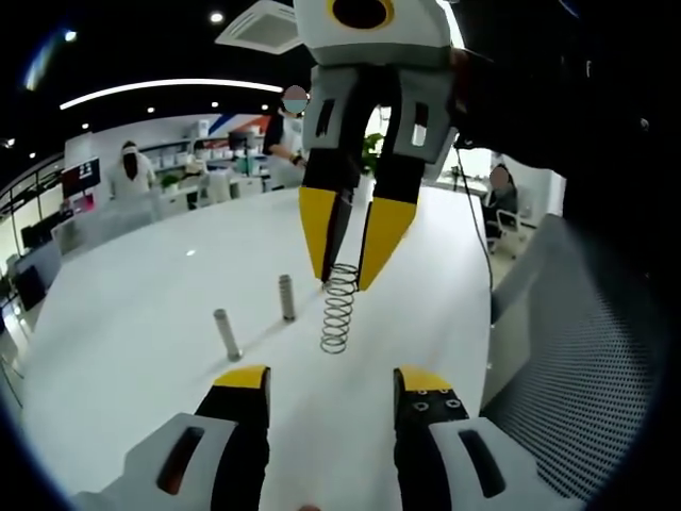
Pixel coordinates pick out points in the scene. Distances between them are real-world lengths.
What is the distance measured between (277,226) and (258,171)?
12.392 ft

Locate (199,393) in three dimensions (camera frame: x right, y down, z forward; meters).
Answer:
(-0.127, 0.119, 0.153)

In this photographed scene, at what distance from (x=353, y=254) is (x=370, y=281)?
33.1 cm

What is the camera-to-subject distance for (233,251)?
1.493 ft

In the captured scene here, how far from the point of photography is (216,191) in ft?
8.130

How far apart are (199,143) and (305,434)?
518.6cm

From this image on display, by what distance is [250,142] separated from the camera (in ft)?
11.201

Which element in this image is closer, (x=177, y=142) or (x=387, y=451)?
(x=387, y=451)

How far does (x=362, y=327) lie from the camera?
0.250 m

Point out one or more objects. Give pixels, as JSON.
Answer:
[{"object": "round spotlight", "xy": [217, 16]}, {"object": "curved strip light", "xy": [170, 83]}]

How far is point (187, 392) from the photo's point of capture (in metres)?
0.151

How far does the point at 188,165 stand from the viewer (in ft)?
9.298

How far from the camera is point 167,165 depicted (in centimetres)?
323.9

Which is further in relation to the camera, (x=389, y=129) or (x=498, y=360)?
(x=498, y=360)

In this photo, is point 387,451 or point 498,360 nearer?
point 387,451

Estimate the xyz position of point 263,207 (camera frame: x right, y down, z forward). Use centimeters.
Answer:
(-31.5, -23.9, 89.6)

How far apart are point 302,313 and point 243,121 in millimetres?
5292

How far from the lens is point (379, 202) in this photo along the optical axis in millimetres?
99
